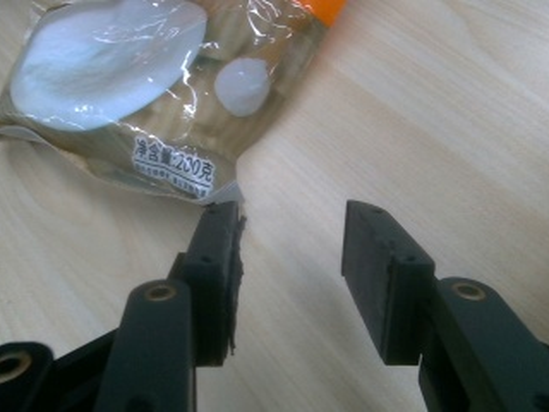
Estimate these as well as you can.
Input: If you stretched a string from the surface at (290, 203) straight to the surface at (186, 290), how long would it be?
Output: around 8.5 centimeters
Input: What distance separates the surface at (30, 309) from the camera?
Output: around 14.0 centimeters
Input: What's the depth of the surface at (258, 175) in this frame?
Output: around 15.6 centimeters
